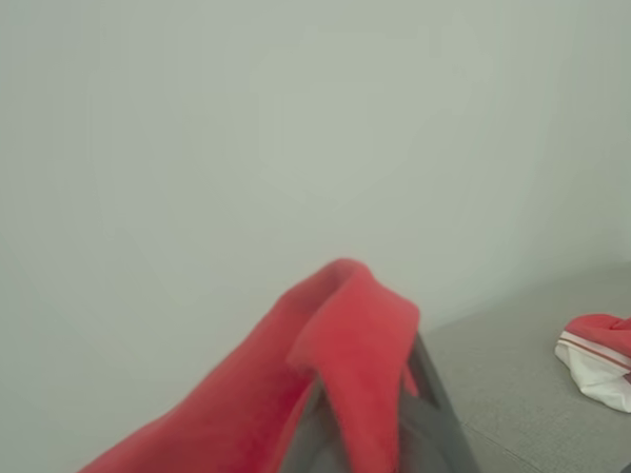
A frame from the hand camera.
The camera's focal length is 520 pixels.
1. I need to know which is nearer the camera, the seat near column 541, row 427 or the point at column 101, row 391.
the seat near column 541, row 427
